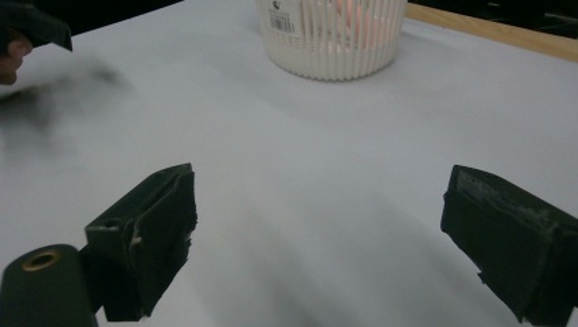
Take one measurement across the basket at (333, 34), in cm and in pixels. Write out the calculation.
Actual size ≈ 13.2 cm
Edge pixels: (263, 40), (397, 40)
Apparent size = 397 - 263 = 134 px
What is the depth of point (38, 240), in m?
0.197
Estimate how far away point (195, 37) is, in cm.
39.9
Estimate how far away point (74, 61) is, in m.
0.385
